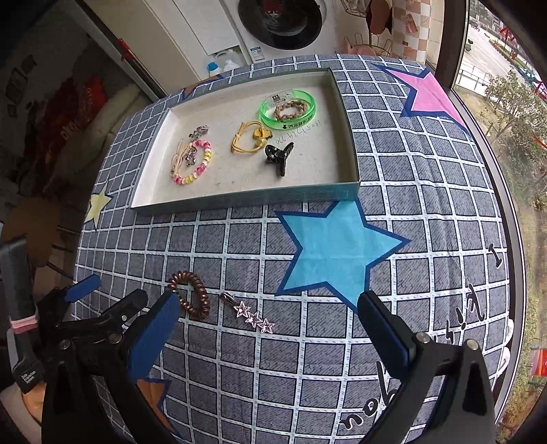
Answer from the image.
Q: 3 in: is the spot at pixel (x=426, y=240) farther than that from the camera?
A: yes
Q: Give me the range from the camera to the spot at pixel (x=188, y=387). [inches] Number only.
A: 7.4
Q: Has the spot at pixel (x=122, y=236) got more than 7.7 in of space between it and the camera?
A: yes
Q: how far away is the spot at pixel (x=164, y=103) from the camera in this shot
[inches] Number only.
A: 14.9
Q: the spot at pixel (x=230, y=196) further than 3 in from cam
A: yes
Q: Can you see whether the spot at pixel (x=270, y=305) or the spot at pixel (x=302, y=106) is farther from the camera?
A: spot at pixel (x=302, y=106)
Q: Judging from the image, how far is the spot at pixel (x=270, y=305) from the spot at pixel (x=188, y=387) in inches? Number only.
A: 5.9
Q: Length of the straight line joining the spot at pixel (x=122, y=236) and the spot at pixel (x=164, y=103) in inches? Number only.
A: 12.7
